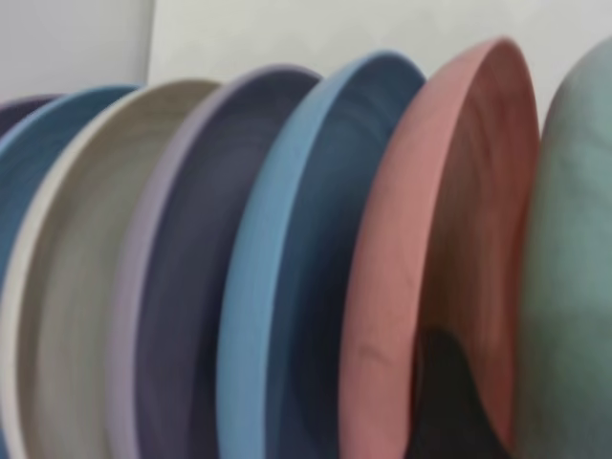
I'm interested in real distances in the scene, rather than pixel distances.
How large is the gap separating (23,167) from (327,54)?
22.3 centimetres

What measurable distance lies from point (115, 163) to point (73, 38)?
215 millimetres

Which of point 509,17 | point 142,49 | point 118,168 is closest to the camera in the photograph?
point 118,168

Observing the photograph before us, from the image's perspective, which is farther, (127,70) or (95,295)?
(127,70)

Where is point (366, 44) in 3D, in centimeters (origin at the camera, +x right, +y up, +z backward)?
(3.4, 11.9, -36.4)

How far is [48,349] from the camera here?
0.176 meters

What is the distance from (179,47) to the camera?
1.375 feet

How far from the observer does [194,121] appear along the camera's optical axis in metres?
0.179

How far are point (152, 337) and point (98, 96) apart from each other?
11.5 centimetres

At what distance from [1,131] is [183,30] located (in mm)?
223

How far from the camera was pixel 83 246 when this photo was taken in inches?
7.42

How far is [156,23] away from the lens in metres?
0.428

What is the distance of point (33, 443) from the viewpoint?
16.6cm

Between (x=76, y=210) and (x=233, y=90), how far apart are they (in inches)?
2.50

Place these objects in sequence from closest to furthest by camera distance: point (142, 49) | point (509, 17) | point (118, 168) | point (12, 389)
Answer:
point (12, 389)
point (118, 168)
point (509, 17)
point (142, 49)

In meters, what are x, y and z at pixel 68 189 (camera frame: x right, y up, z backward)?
(-0.074, 0.014, -0.180)

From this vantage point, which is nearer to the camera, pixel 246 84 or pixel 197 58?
pixel 246 84

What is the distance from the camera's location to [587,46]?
31.4 cm

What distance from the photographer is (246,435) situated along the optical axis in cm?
12.6

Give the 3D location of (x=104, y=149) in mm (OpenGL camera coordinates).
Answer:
(-68, 29, -194)

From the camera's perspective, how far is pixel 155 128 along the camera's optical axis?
8.62 inches

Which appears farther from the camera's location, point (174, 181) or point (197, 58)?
point (197, 58)
